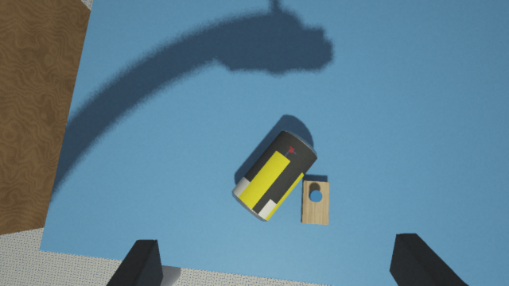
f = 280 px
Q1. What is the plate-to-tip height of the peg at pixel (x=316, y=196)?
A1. 0.7 inches

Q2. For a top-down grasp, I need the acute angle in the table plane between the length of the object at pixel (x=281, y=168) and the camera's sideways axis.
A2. 50 deg

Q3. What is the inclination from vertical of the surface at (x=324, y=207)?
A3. 90 deg

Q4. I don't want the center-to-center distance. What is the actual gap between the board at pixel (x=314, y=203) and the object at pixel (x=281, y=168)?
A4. 0.4 inches

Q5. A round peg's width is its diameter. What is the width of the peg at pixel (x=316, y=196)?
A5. 0.7 inches

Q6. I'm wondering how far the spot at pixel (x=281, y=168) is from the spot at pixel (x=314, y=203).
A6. 3.4 inches

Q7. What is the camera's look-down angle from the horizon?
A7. 80 deg

